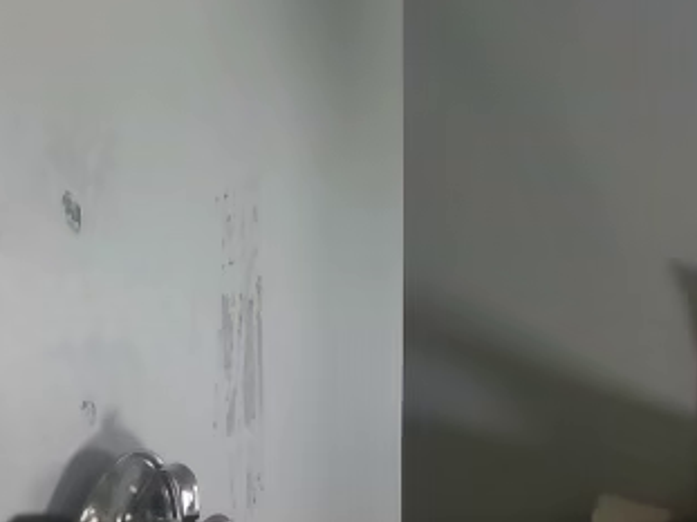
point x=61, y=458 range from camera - 44.0 centimetres
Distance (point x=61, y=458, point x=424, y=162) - 88.1 centimetres
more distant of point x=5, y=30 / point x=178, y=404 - point x=178, y=404
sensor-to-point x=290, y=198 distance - 63.5 centimetres
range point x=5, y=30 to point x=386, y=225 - 42.3 centimetres
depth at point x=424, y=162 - 129.1 centimetres
